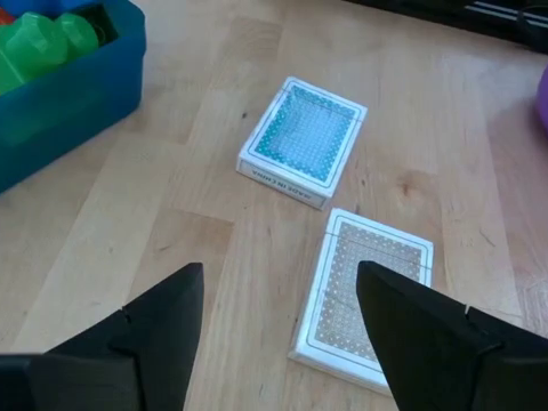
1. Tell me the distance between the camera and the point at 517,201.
Its depth is about 28.7 centimetres.
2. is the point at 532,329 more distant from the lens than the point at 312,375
Yes.
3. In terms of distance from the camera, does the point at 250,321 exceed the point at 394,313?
Yes.
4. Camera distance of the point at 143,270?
Approximately 20.7 centimetres.
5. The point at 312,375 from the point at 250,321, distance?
roughly 4.3 centimetres
